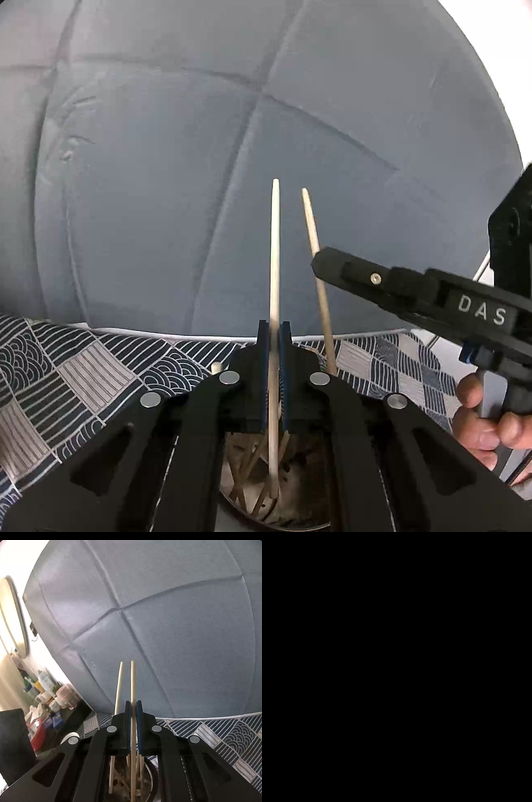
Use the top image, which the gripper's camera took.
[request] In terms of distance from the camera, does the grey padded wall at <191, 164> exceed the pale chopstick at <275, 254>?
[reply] Yes
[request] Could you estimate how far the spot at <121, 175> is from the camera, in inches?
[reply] Close to 7.5 in.
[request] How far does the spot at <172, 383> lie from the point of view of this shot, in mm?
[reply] Approximately 268 mm.
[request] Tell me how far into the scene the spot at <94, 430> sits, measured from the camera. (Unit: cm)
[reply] That's 17.1 cm.
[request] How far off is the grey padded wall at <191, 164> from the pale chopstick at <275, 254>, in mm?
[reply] Looks like 128 mm.
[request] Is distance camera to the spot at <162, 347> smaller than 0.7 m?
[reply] Yes
